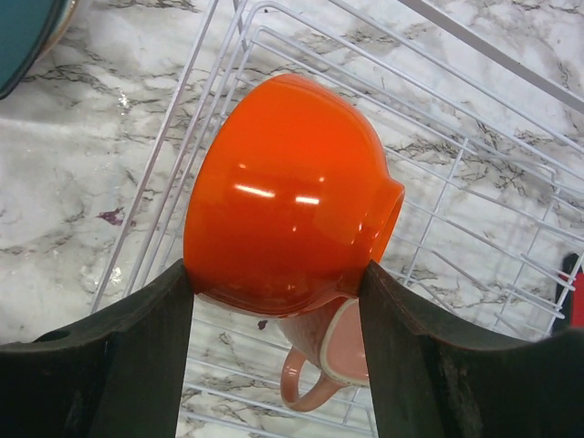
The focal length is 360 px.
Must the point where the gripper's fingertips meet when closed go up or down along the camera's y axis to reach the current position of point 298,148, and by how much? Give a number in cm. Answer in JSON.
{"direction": "up", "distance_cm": 4.4}

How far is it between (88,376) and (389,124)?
299mm

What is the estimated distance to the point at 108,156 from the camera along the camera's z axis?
268 mm

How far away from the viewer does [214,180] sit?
0.382ft

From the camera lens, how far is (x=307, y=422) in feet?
1.087

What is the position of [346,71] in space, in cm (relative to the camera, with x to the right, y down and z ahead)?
(4.3, -12.3, 29.4)

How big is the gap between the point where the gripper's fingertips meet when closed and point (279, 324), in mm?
116

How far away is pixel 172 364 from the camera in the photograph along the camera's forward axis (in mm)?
106

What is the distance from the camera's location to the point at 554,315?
36.7 cm

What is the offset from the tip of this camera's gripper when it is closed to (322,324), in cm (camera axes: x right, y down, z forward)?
(2.0, 3.3, 3.4)

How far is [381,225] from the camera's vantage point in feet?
0.428

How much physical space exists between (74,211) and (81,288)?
0.199ft

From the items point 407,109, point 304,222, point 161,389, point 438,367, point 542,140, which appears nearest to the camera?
point 438,367

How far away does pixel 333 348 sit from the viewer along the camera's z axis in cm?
18.1

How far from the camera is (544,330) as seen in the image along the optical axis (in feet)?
1.238

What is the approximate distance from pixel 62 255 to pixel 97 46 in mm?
157

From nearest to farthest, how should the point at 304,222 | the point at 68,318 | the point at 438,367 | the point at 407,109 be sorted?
the point at 438,367 → the point at 304,222 → the point at 68,318 → the point at 407,109

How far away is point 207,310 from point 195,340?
0.091ft

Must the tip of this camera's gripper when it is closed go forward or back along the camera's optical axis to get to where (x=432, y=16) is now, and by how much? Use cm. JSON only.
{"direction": "forward", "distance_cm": 4.5}

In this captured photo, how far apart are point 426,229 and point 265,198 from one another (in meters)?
0.252

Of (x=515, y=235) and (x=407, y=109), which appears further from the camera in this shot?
(x=515, y=235)

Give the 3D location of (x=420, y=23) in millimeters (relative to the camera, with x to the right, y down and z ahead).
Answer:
(109, -172, 308)

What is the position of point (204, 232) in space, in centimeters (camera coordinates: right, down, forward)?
(-3.0, 0.4, 12.0)

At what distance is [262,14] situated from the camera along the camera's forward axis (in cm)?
28.0

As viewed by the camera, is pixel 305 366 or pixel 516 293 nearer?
pixel 305 366

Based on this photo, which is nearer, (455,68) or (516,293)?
(455,68)

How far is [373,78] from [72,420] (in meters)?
0.309
